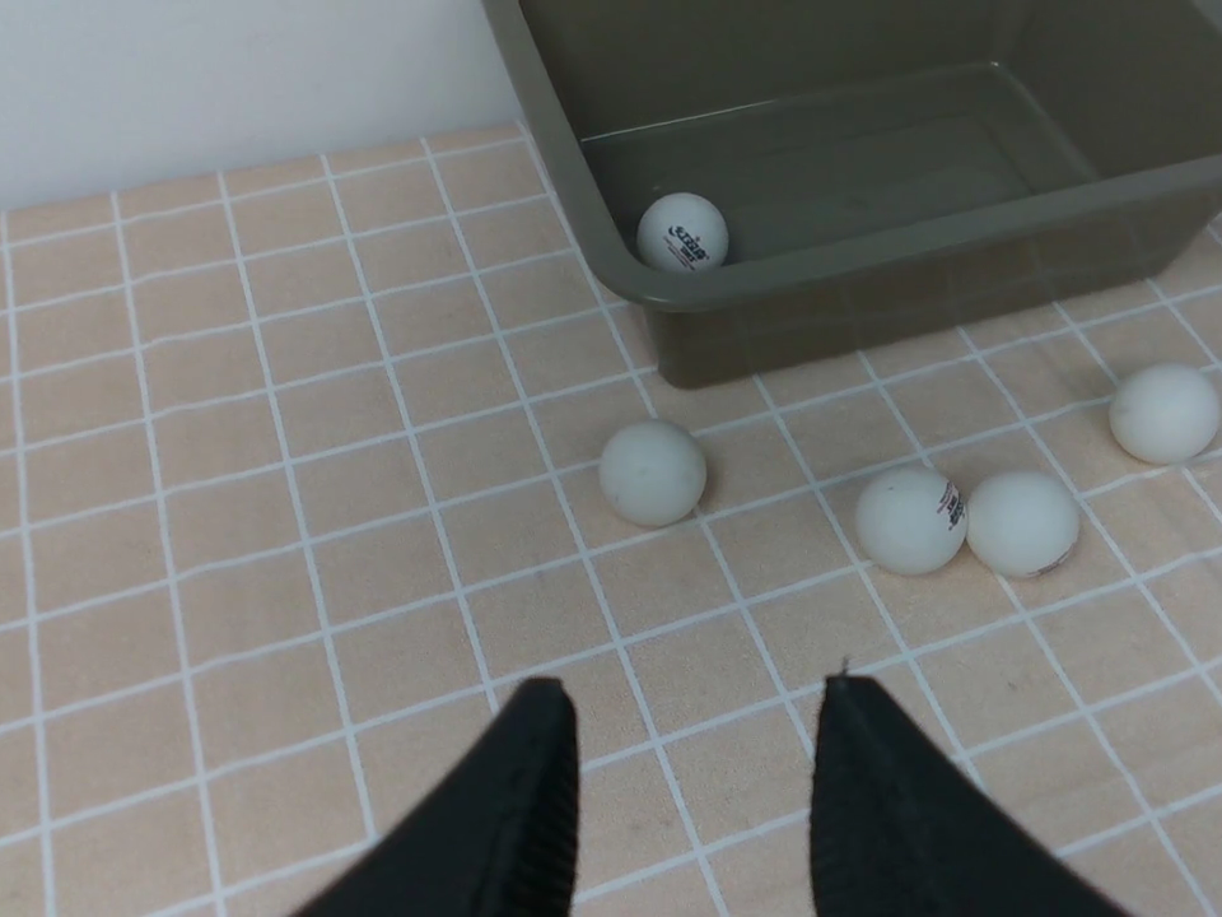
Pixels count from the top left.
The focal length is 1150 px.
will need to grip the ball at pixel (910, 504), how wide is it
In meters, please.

roughly 0.039m

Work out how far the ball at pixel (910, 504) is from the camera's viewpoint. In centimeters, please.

roughly 40.5cm

